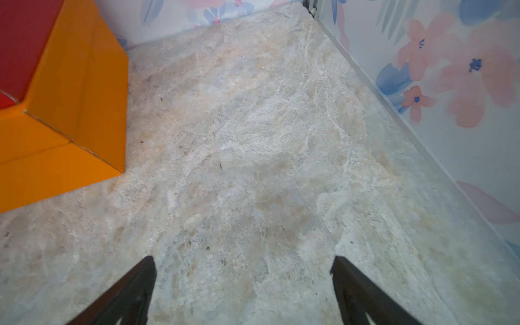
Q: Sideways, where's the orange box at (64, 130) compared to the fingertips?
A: left by 175 mm
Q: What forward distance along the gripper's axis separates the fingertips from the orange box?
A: 102 mm
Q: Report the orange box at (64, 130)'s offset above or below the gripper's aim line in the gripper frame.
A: up by 37 mm
